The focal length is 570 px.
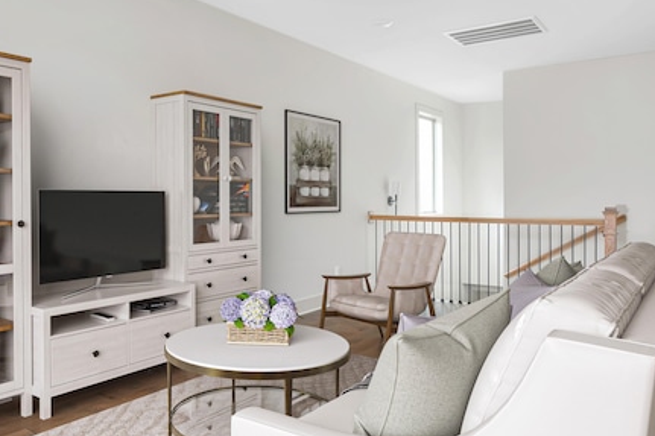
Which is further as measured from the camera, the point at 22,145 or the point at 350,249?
the point at 350,249

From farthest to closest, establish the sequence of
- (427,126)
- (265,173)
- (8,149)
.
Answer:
(427,126) > (265,173) > (8,149)

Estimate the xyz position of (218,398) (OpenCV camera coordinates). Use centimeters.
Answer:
(-60, 98, 309)

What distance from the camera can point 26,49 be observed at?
314cm

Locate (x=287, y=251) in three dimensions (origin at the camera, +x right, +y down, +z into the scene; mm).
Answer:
(-369, 305, 5241)

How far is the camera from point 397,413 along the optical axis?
4.31 ft

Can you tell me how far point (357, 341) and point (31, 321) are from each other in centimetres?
249

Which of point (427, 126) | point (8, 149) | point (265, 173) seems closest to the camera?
point (8, 149)

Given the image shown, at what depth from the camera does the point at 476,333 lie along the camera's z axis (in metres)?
1.42

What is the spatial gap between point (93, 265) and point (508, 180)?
16.6ft

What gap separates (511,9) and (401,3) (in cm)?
90

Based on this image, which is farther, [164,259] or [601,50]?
[601,50]

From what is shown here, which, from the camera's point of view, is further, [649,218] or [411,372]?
[649,218]

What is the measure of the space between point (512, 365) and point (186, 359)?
145cm

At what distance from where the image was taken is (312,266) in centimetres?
558

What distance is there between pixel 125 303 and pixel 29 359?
57 cm

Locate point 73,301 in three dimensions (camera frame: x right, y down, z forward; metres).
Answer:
(-1.37, 0.45, 3.00)

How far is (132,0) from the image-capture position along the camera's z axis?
12.3 ft

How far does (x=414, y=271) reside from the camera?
450cm

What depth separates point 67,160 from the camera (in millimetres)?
3367

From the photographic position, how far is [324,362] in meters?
2.31

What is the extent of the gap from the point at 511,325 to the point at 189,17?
3.65 m

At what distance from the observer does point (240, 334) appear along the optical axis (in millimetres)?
2531
